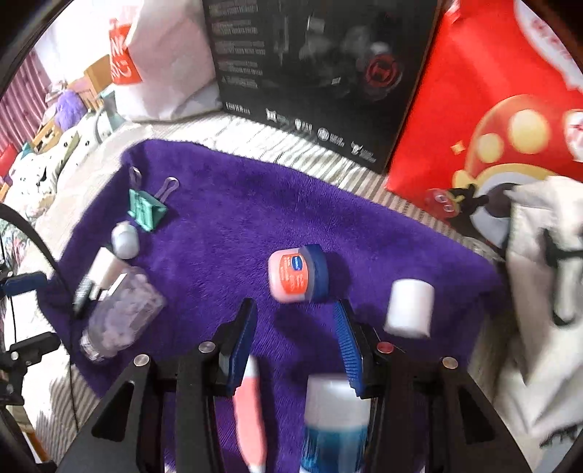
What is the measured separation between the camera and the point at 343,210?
0.14m

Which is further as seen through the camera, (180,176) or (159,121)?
(159,121)

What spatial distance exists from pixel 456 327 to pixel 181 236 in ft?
0.70

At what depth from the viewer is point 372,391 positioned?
6.2cm

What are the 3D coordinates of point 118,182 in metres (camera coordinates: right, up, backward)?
(-0.176, 0.065, -0.164)

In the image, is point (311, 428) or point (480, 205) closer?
point (311, 428)

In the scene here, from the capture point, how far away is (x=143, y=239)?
163 millimetres

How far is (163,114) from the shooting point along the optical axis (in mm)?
220

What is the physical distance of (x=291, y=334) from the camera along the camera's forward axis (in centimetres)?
13.5

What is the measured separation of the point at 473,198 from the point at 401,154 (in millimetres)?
68

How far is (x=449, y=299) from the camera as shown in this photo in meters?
0.12

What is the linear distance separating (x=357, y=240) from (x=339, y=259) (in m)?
0.02

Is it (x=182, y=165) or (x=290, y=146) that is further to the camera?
(x=290, y=146)

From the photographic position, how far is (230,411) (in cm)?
11.1

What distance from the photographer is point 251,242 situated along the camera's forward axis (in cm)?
16.1

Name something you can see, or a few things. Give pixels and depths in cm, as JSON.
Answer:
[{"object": "small lip-balm jar", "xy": [297, 273], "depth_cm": 13.0}, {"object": "white cylinder", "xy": [409, 309], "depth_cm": 11.5}]

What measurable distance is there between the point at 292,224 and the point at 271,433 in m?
0.15

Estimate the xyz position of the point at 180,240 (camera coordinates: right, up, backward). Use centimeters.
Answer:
(-9.3, 0.6, -16.3)
